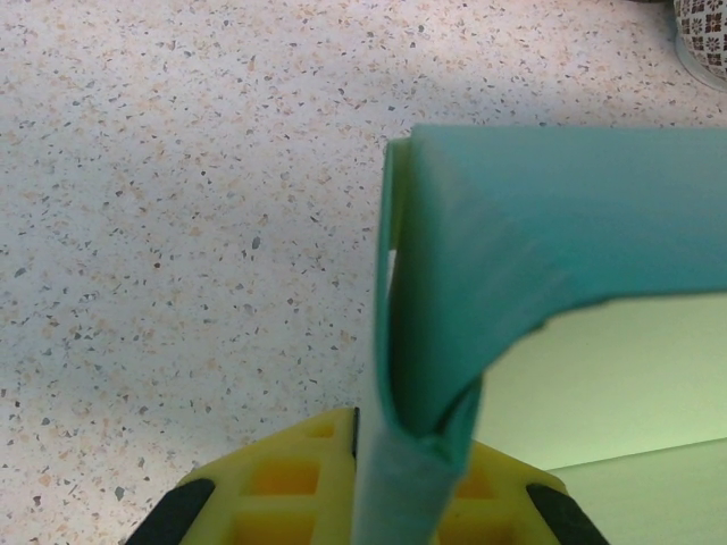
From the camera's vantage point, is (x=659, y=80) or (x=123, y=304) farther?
(x=659, y=80)

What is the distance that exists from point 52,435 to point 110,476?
0.027m

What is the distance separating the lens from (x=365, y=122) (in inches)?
8.21

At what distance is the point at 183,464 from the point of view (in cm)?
16.1

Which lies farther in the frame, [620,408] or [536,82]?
[536,82]

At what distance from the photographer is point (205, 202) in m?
0.192

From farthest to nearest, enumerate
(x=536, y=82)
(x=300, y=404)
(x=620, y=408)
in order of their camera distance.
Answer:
(x=536, y=82)
(x=300, y=404)
(x=620, y=408)

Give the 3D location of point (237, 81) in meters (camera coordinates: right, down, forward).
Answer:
(-0.060, -0.091, 0.211)

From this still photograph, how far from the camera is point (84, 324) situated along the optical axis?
0.173 m

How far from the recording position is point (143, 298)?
0.583 feet

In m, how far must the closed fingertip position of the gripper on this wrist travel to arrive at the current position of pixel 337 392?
0.081

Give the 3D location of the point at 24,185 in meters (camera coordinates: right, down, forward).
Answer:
(-0.146, -0.037, 0.189)

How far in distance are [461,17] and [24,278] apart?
239 mm

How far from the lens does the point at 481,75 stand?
0.723 feet

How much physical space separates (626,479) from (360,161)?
153 mm

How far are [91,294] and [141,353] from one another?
0.033 m

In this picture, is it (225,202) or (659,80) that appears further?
(659,80)

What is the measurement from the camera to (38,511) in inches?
6.05

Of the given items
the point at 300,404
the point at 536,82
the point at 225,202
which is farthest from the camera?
the point at 536,82

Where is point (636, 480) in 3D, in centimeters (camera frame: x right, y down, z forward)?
(7.2, 5.5, 11.5)

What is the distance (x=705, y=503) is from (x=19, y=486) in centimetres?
21.6

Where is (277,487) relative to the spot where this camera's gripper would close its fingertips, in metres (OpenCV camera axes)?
(-0.015, 0.001, -0.022)

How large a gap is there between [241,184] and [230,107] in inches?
1.62

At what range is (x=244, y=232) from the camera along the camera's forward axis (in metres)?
0.189

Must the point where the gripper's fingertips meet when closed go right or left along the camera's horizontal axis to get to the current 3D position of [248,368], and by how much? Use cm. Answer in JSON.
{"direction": "left", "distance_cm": 4.6}

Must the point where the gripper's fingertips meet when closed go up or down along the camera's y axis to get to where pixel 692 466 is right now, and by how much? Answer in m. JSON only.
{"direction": "down", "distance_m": 0.018}

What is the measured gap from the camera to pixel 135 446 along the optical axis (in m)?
0.162
